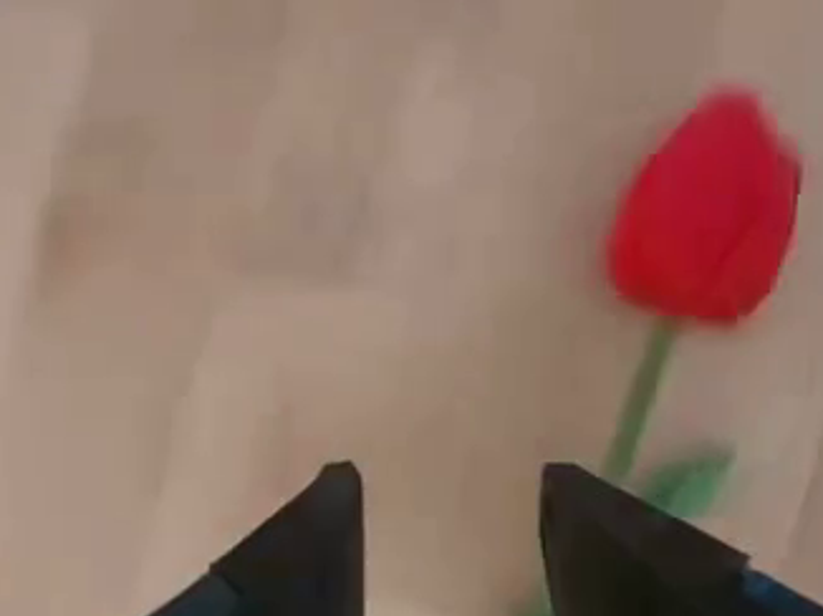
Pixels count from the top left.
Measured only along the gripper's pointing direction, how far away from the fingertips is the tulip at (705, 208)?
For the fingertips to be even with the tulip at (705, 208), the arm must advance 8.0 cm.
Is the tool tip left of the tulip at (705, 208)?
Yes
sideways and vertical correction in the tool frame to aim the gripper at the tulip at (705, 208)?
In the gripper frame, pointing the fingers straight at the tulip at (705, 208) calls for a shift of 5.9 cm to the right and 2.9 cm up.
